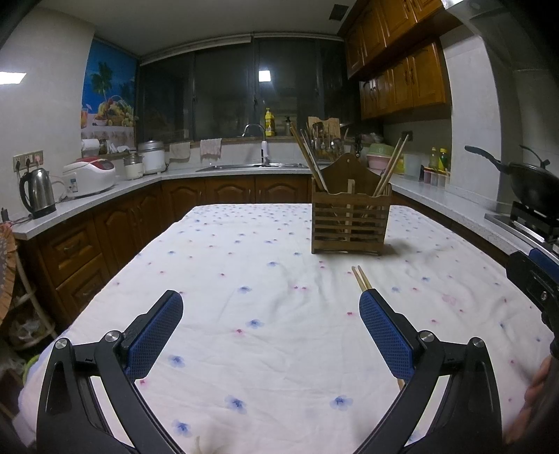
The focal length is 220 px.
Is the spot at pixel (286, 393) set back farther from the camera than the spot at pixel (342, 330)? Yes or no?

no

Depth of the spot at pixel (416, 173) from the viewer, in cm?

107.0 centimetres

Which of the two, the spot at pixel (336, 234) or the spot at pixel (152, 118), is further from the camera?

the spot at pixel (152, 118)

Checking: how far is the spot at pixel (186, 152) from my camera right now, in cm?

187.3 centimetres

